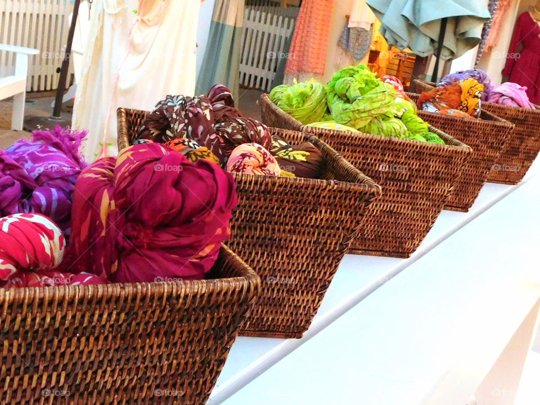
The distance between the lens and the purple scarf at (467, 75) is 2705 millimeters.
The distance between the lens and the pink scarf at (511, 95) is 2703 millimeters.
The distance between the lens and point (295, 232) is 1531 millimeters.
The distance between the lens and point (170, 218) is 1289 millimeters.
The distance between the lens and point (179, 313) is 1267 millimeters.
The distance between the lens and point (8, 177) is 1354 millimeters.
